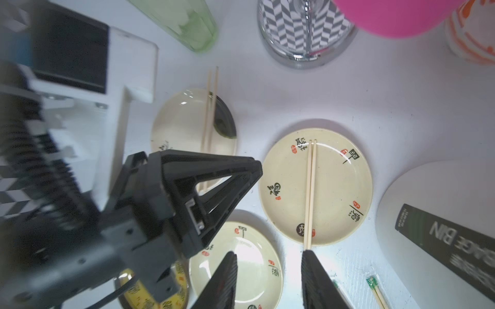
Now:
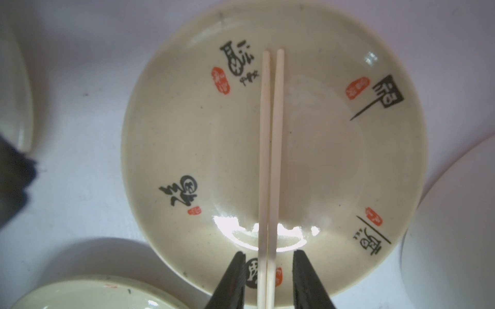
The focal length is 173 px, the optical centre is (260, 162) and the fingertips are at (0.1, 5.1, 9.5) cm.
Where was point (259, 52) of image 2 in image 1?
[308, 140]
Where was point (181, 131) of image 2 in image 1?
[277, 165]
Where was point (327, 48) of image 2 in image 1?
[331, 140]
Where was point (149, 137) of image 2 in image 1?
[267, 166]
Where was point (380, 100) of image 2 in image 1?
[352, 157]
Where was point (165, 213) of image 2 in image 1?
[268, 197]
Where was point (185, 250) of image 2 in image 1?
[274, 214]
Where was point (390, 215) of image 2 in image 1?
[362, 203]
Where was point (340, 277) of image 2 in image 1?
[342, 232]
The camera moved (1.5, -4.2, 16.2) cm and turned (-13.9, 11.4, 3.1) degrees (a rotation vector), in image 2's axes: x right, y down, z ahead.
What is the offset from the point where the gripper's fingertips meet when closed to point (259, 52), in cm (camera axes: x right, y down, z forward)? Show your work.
Same point in image 1: (308, 140)
Lens distortion: small
Corrected for the turn = (308, 140) rotated by (13.9, -11.4, -3.1) degrees = (272, 95)
Shift in y = 95 - 52 = 43 px
Pixels from centre = 95 - 162 = -67 px
Depth = (focal length * move down - pixels from centre * move ahead) / shift = (173 * (-4.2) - (-67) * 16.2) / 43 = (-726.6 - (-1085.4)) / 43 = 358.8 / 43 = 8.3 cm
Right of the camera ~ -0.1 cm
Down from the camera ~ -4.9 cm
From the fingertips = (right, down, depth) - fingertips = (-0.1, -4.9, 8.3) - (0.1, 5.1, 9.5) = (-0.2, -10.0, -1.2) cm
Is that point where the fingertips would close? no
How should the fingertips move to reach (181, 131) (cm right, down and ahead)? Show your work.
Same point in image 1: (277, 165)
Lens distortion: small
Corrected for the turn = (277, 165) rotated by (13.9, -11.4, -3.1) degrees = (241, 122)
Shift in x = 241 - 181 = 60 px
Pixels from centre = 241 - 260 = -19 px
Depth = (focal length * move right - pixels from centre * move ahead) / shift = (173 * 1.5 - (-19) * 16.2) / 60 = (259.5 - (-307.8)) / 60 = 567.3 / 60 = 9.5 cm
Right of the camera = (x - centre x) * depth / focal length = (181 - 260) * 9.5 / 173 = -4.3 cm
Down from the camera = (y - centre y) * depth / focal length = (131 - 162) * 9.5 / 173 = -1.7 cm
From the fingertips = (right, down, depth) - fingertips = (-4.3, -1.7, 9.5) - (0.1, 5.1, 9.5) = (-4.4, -6.8, 0.0) cm
Is that point where the fingertips would close? no
